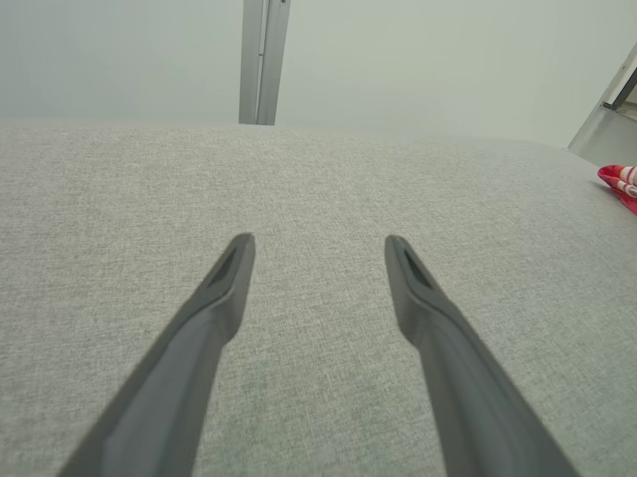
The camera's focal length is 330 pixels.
distance camera the point at column 616, row 313
1: 11 centimeters
2: 46 centimeters
3: 6 centimeters
4: 23 centimeters
4
How far away does the pale wall at column 83, row 53 sit from the point where this was shot?
1: 49 centimeters
2: 100 centimeters
3: 204 centimeters
4: 416 centimeters
1
Let me know the depth of the point at column 276, row 88.
1: 132 centimeters
2: 63 centimeters
2
What's the z-distance of the point at column 504, row 228 from the camera?
1: 20 centimeters
2: 27 centimeters
3: 14 centimeters
4: 10 centimeters
2
How far does the pale wall at column 83, row 53 sit from the point at column 276, row 88?
1: 17 centimeters
2: 9 centimeters
3: 65 centimeters
4: 33 centimeters
4
